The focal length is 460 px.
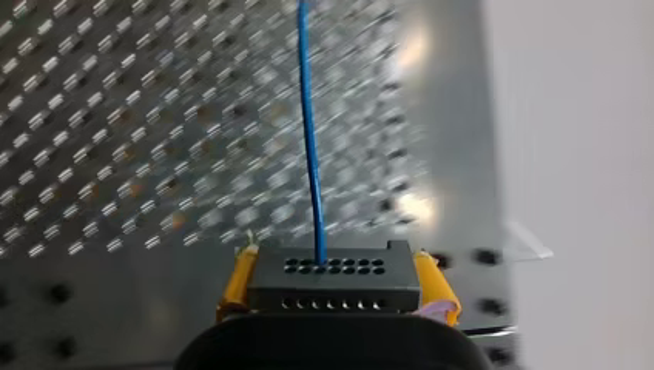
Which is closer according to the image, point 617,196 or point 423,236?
point 423,236

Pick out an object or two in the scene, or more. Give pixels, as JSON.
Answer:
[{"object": "black connector", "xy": [332, 290]}, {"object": "blue cable", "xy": [309, 139]}]

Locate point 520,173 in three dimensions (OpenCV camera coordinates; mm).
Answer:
(118, -15, 287)

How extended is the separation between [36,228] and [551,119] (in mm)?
300

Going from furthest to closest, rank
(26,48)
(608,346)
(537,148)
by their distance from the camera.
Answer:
(608,346), (537,148), (26,48)

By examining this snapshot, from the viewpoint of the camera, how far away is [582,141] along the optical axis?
0.287 metres

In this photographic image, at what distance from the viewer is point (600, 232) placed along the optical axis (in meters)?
0.296

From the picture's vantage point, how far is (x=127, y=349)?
25.4cm

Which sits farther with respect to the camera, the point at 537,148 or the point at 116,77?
the point at 537,148

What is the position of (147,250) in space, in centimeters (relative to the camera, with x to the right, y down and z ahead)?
(-9.9, 2.9, 25.4)

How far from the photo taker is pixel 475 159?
0.275 metres

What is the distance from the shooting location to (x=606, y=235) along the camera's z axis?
29.6 centimetres

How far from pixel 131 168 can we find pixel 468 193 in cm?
19.1

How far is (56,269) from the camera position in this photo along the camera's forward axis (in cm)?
24.9

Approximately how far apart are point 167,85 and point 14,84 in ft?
0.255

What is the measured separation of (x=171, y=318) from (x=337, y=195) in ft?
0.374

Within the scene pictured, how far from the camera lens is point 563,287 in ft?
0.983

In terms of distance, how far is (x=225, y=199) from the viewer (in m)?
0.259
